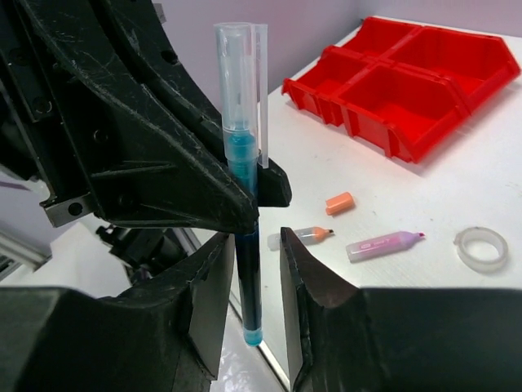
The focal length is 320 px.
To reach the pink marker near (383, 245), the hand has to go right.
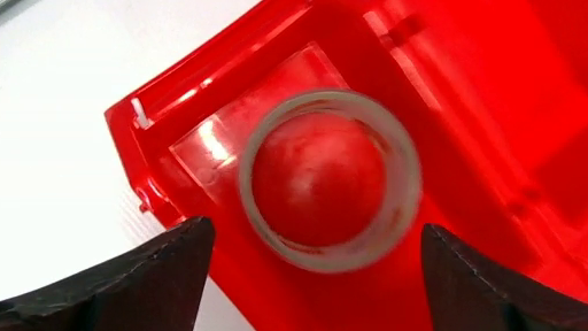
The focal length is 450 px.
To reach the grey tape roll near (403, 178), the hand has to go right.
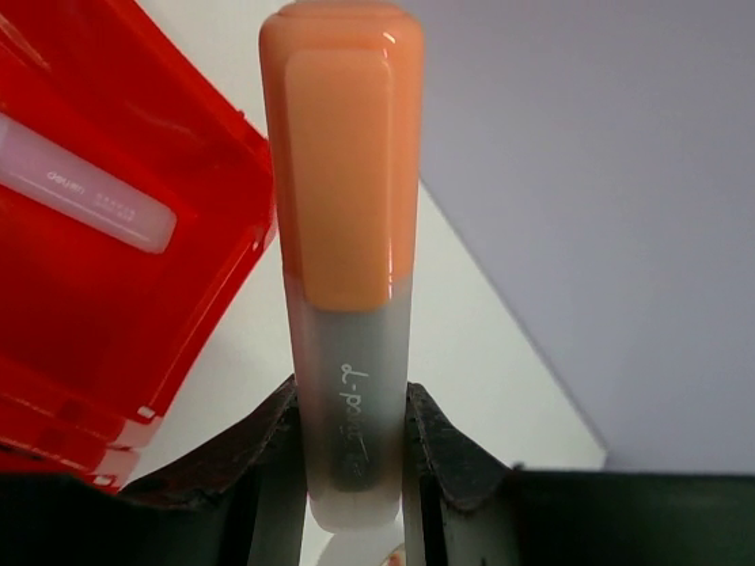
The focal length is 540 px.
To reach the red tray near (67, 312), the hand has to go left.
